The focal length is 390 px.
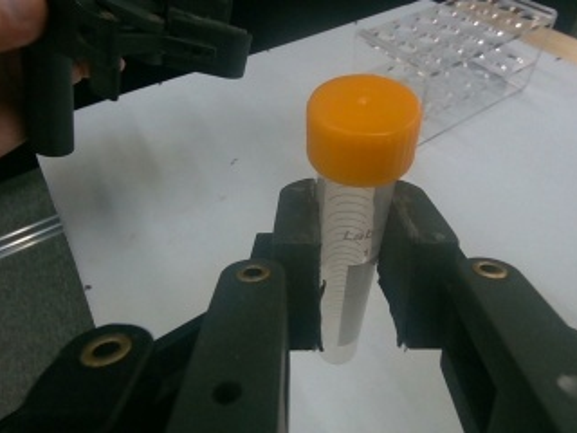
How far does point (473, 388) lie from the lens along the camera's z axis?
6.5 cm

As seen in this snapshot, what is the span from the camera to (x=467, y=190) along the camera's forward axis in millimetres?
283

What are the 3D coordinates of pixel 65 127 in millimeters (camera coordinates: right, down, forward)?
(-135, -54, 249)

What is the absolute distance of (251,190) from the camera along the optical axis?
0.984 ft

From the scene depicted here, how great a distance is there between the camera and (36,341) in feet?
3.169

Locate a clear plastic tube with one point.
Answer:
(352,271)

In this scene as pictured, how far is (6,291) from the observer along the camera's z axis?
1066 mm

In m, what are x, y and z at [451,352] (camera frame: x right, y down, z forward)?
(0.032, 0.027, 0.074)

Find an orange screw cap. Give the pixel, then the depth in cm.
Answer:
[363, 128], 5.9 cm

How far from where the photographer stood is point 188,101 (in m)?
0.383

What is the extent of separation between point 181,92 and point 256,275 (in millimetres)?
362

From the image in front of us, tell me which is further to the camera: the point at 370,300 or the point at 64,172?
the point at 64,172

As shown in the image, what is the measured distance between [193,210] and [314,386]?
152 mm

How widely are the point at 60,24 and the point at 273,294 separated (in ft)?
0.577

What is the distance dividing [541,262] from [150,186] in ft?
0.928

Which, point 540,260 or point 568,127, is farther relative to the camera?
point 568,127

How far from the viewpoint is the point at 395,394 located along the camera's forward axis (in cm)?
19.7

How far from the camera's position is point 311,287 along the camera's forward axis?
7.7 cm

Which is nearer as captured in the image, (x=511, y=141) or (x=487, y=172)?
(x=487, y=172)
